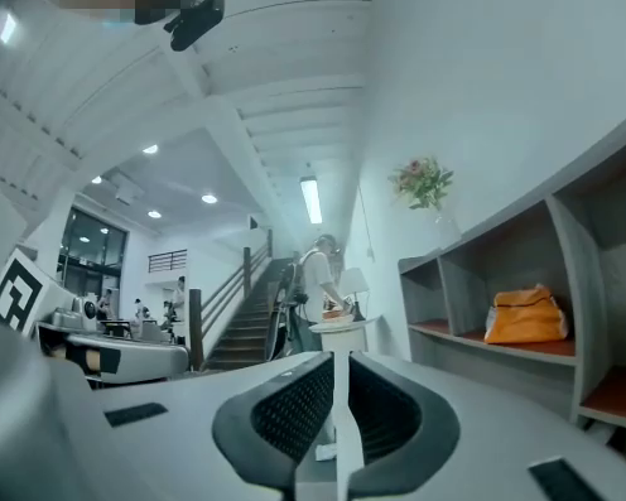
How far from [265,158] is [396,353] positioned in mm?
2476

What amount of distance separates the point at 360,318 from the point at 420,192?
1.02m

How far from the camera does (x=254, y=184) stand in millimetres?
2367

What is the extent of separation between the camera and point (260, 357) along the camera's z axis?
2.76m

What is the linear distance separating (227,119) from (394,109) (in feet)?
4.44

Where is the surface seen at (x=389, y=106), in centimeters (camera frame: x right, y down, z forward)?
(40.6, -82.9, 88.5)

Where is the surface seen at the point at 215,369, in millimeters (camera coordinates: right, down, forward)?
(-1608, 1848, 2613)

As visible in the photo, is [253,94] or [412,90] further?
[253,94]

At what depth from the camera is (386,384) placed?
0.210ft

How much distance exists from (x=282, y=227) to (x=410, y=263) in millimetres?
3256

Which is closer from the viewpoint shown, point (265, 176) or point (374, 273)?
point (374, 273)

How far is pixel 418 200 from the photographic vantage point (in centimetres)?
50.7

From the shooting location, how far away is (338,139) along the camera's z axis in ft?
6.55

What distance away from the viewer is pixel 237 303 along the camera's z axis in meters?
4.18

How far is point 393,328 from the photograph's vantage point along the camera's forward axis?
1.29m

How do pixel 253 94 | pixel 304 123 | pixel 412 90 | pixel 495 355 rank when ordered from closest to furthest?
pixel 495 355
pixel 412 90
pixel 253 94
pixel 304 123

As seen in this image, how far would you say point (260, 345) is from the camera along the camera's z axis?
2999mm

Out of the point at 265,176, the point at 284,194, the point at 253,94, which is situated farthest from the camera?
the point at 284,194

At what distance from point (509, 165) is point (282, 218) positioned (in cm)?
328.7

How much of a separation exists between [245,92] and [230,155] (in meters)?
0.71

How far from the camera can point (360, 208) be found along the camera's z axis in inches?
84.31

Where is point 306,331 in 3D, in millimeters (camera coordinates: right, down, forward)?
(-70, 688, 1553)

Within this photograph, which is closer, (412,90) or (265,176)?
(412,90)
